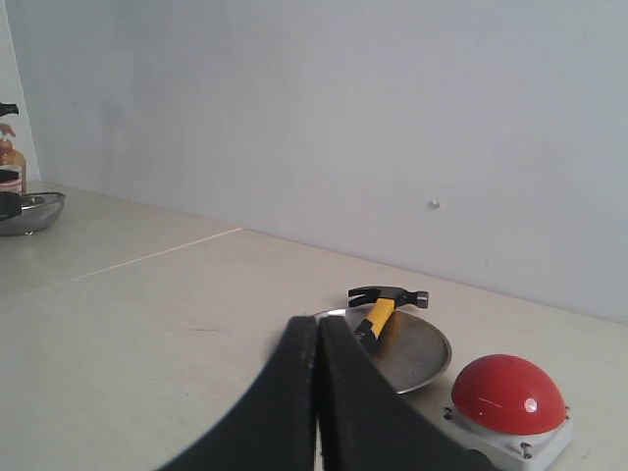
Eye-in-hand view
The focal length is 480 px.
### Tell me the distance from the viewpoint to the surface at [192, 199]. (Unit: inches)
about 47.7 inches

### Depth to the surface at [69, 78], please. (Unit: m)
about 1.527 metres

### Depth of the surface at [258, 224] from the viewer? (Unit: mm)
about 1058 millimetres

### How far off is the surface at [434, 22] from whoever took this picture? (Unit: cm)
about 67.4 centimetres

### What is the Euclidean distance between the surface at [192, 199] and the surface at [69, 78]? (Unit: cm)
about 68.1 centimetres

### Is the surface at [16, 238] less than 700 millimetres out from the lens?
no

